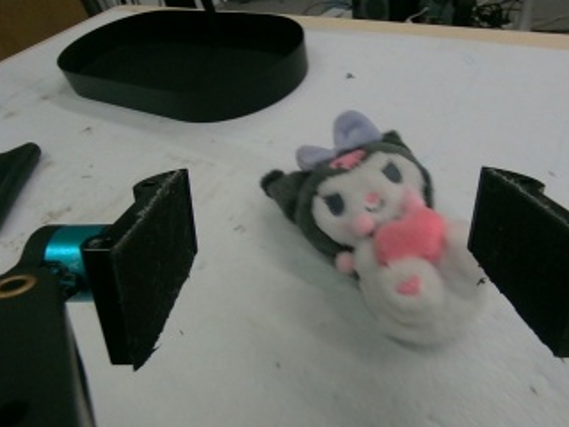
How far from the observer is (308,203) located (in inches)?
7.21

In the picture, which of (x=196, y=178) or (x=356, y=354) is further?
(x=196, y=178)

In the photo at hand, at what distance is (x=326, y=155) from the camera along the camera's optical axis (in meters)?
0.20

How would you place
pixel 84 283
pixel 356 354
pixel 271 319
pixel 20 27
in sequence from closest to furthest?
1. pixel 84 283
2. pixel 356 354
3. pixel 271 319
4. pixel 20 27

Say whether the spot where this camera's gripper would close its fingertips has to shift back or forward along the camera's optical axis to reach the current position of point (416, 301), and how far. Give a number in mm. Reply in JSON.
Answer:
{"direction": "forward", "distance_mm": 24}

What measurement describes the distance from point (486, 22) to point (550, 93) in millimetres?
1757

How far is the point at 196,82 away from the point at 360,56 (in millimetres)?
161

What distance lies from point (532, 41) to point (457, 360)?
0.30m

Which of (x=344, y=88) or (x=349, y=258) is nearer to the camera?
(x=349, y=258)

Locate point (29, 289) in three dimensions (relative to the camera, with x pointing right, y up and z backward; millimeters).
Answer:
(-44, -13, -68)

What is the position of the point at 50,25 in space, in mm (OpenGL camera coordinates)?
(-945, 762, -1599)

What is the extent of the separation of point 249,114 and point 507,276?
26.8 centimetres

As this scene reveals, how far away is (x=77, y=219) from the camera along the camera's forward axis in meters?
0.27

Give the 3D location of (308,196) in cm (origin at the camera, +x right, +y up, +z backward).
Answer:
(1.2, 0.8, -18.4)

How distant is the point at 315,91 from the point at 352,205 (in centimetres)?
19.3

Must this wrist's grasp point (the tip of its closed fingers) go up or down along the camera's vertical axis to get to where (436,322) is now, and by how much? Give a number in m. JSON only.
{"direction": "down", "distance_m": 0.035}

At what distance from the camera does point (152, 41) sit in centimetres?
49.4

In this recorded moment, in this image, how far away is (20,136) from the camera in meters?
0.38

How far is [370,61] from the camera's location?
0.35 m

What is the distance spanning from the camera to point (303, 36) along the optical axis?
35.0 centimetres

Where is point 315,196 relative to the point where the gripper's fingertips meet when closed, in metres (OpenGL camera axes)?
(0.001, 0.014, -0.067)

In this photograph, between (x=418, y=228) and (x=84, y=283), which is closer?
(x=84, y=283)

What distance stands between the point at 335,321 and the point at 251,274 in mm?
53

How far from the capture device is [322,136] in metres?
0.28

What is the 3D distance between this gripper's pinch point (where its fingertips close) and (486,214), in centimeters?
4.2

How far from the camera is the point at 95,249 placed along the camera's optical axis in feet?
0.23

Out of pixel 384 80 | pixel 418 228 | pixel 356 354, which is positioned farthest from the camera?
pixel 384 80
